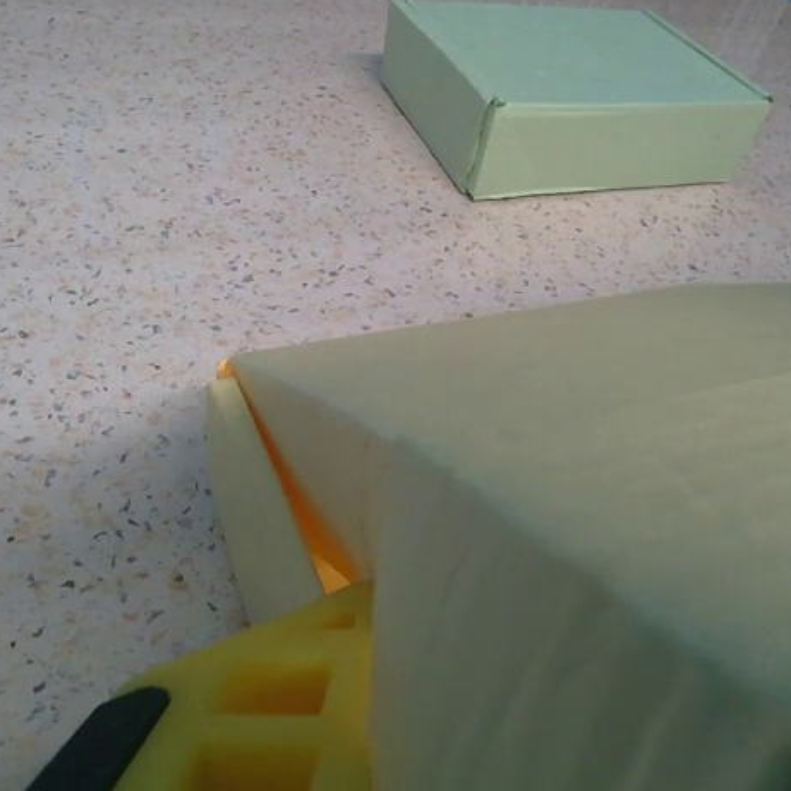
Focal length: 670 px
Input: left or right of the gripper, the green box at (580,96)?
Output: right
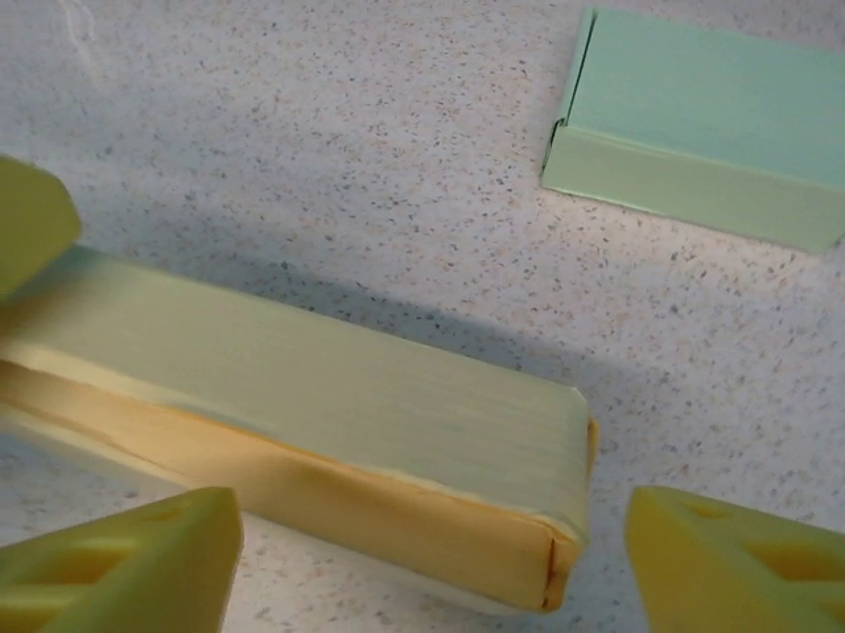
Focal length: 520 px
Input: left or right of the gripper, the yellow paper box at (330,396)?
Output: left
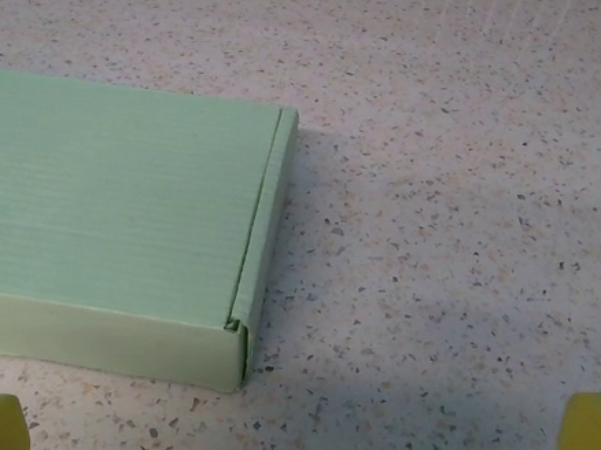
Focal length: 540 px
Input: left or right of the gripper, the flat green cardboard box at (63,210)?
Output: left
